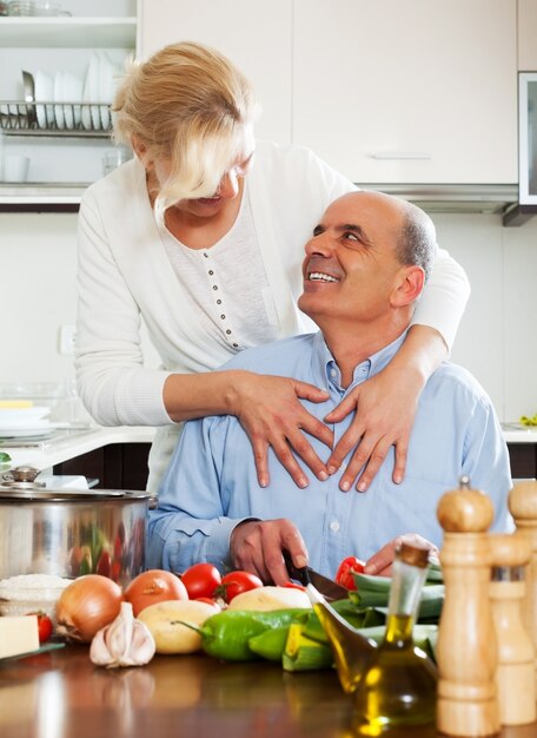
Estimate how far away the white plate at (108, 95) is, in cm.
369.5
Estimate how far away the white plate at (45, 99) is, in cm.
371.7
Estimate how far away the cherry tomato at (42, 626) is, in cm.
101.3
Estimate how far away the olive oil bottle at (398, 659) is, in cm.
73.8
